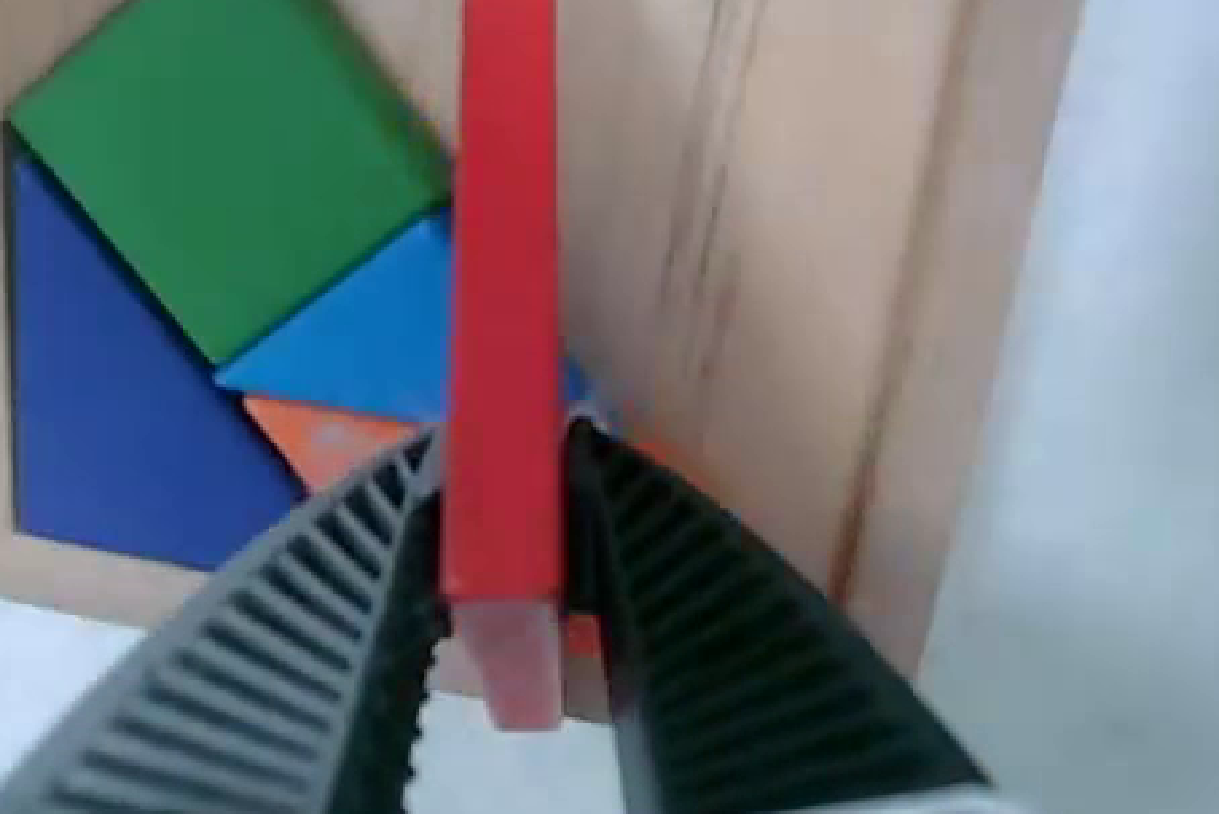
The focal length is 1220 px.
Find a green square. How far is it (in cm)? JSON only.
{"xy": [221, 127], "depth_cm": 13.2}
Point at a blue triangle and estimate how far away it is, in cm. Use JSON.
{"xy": [143, 463], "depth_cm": 14.7}
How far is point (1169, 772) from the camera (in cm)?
15.2
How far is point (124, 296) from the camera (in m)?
0.14
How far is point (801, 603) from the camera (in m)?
0.10
